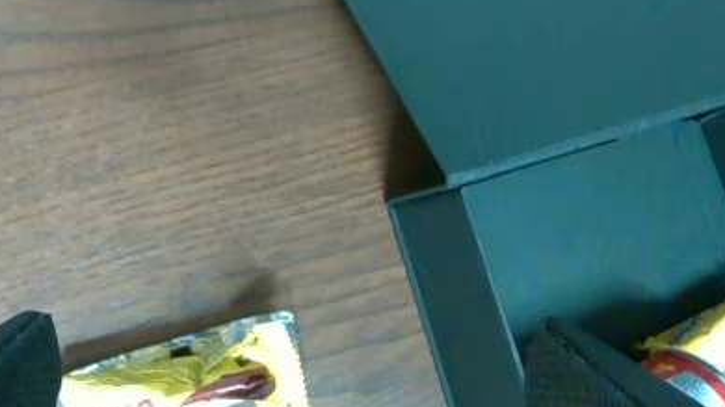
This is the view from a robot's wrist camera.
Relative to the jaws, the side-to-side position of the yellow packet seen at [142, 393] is 6 cm left.
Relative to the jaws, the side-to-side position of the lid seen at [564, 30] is 13 cm right.
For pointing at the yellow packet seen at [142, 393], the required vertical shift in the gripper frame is down.
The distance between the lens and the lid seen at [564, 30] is 28 cm.
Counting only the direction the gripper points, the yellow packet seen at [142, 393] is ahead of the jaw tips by 10 cm.
